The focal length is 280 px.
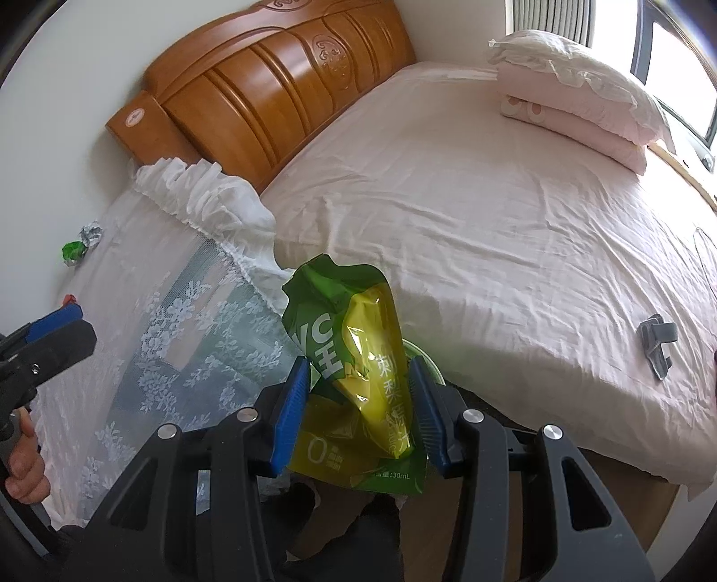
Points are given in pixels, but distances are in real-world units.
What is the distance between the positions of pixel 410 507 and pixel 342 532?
0.275 m

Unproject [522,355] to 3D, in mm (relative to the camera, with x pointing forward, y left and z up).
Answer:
(432, -300, -109)

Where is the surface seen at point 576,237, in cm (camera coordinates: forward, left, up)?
(51.4, -54.2, 14.4)

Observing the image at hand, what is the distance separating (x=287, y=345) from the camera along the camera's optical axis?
46.3 centimetres

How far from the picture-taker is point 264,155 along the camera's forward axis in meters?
0.747

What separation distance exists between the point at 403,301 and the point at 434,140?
562 millimetres

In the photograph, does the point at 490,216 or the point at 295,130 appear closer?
the point at 490,216

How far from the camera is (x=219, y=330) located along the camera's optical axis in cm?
33.3

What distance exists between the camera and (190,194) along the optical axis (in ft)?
1.044

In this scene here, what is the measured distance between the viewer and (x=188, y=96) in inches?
19.20

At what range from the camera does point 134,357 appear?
25.0cm

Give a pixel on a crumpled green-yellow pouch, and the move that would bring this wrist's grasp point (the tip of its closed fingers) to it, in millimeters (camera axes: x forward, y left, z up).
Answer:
(358,371), offset (-24, 1, 7)

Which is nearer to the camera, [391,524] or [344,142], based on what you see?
[391,524]

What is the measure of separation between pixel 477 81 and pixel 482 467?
144.3cm

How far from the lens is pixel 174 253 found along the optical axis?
0.953 ft

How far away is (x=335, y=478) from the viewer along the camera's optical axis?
4.22 inches

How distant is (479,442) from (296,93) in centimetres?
99.8

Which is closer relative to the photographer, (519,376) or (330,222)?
(519,376)
